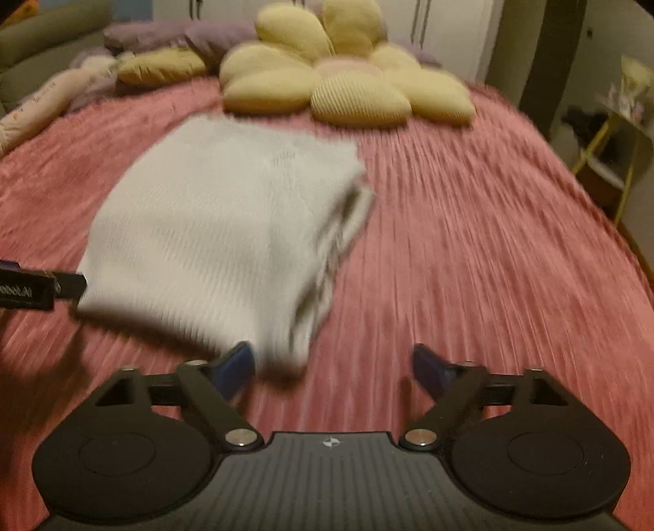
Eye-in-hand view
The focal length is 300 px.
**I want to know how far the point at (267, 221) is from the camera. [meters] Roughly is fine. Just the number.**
0.19

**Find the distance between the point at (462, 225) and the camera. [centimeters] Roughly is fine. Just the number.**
27

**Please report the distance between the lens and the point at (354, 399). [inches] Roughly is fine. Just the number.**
6

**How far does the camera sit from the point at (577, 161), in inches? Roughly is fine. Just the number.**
55

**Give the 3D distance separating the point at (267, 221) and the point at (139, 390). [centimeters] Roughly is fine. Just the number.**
14

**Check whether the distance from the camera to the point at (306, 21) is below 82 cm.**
Yes.

